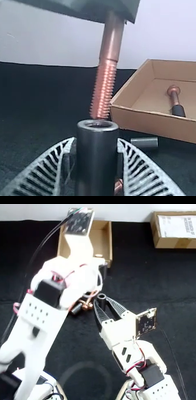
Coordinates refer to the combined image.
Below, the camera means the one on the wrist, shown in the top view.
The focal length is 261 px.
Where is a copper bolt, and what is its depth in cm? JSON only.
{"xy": [107, 65], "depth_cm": 11.9}
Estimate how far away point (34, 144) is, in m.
0.386
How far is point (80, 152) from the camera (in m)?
0.122
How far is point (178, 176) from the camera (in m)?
0.294
